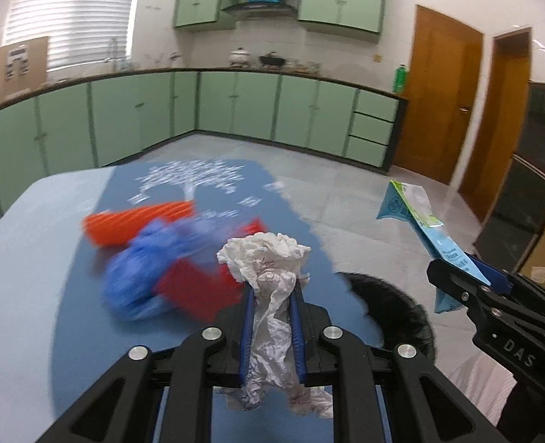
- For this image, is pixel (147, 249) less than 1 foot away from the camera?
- yes
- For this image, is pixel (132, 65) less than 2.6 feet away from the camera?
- no
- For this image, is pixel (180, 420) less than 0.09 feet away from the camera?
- no
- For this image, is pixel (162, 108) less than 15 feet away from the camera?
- yes
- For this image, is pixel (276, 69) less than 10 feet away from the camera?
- yes
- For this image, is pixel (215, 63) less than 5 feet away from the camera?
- no
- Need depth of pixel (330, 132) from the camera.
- around 6.9 feet
